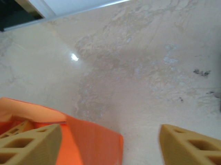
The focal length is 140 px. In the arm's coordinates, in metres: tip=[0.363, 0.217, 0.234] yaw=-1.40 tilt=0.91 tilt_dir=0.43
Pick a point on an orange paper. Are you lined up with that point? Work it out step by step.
Orange paper: pixel (93, 144)
Going straight down, the gripper lands at: (144, 136)
Offset right in the picture ~ -0.050 m
Offset up in the picture ~ -0.012 m
Picture right, in the arm's axes = (cos(yaw), sin(yaw)) = (cos(-1.40), sin(-1.40)) = (0.170, -0.985)
Picture up, in the arm's axes = (-sin(yaw), cos(yaw)) = (0.985, 0.170)
Move = offset right * picture right + offset up * picture up = -0.050 * (0.170, -0.985) + (-0.012) * (0.985, 0.170) = (-0.020, 0.047) m
Goal = tip + move = (0.363, 0.217) + (-0.020, 0.047) = (0.343, 0.264) m
Distance to move = sqrt((-0.020)**2 + 0.047**2) = 0.051 m
Lined up (within 0.02 m)? 0.051 >= 0.02, so no
